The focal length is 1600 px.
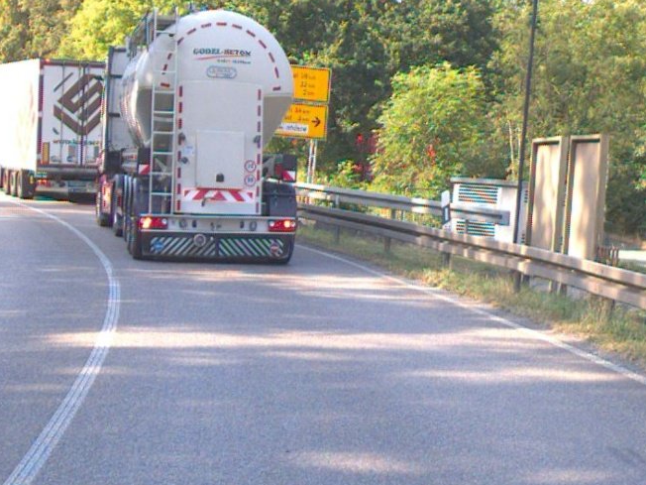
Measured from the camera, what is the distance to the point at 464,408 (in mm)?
10334

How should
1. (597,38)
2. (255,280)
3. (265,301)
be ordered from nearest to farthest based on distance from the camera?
(265,301) → (255,280) → (597,38)

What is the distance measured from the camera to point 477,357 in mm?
13182

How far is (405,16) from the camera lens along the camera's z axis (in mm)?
55304

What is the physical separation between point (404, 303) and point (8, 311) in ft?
15.8

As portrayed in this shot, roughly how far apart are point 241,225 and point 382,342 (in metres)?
10.4

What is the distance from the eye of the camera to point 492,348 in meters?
14.0

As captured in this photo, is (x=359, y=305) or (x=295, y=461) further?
(x=359, y=305)

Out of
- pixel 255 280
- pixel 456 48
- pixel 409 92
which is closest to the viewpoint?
pixel 255 280

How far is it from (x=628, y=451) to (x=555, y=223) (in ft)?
44.2

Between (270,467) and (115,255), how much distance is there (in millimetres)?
18053

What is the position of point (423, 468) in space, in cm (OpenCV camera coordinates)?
(53, 111, 832)

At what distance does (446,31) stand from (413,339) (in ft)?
136

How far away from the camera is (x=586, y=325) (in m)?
15.7

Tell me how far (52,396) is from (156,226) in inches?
542

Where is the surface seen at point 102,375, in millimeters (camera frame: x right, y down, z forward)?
(-1574, 904, 11597)

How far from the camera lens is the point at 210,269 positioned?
914 inches

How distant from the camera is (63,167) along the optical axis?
152 feet

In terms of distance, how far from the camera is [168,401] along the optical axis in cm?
1049

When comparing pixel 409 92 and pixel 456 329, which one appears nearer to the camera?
pixel 456 329

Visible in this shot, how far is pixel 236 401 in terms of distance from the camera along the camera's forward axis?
34.1 feet

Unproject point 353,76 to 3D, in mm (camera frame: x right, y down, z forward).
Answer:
(1012, -5299, 53561)

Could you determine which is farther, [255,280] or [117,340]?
[255,280]
